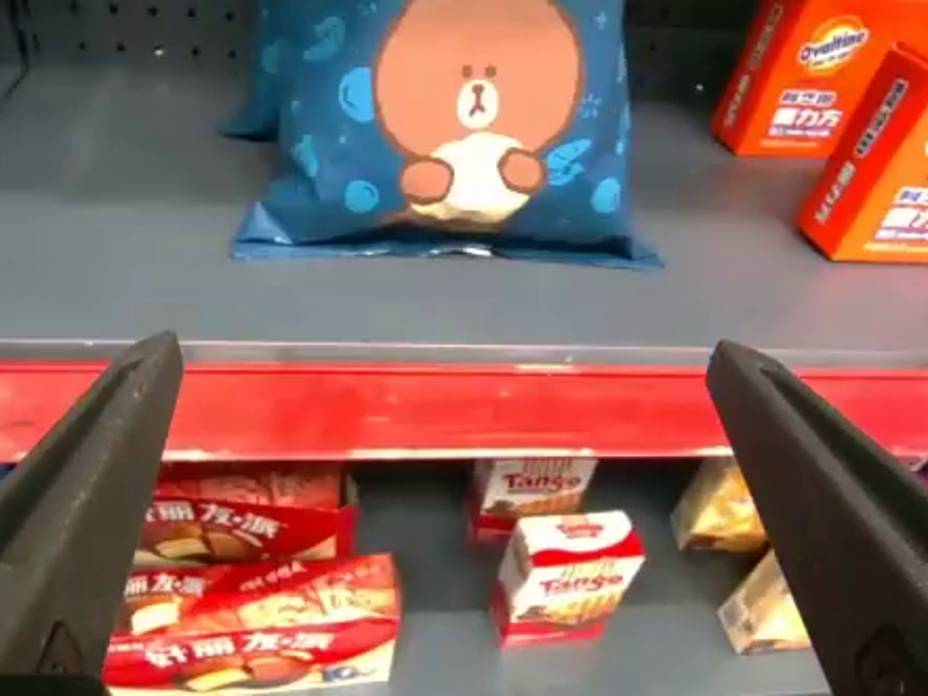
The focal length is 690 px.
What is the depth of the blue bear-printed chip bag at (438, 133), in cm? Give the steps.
Physical size ≈ 15.4 cm
Edge pixels: (278, 133), (628, 133)
Size in pixels = 628 - 278 = 350 px
Depth = focal length * physical size / size in pixels = 690 * 15.4 / 350 = 30.4 cm
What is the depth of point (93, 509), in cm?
8.8
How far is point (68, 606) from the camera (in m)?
0.081
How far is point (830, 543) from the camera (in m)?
0.091
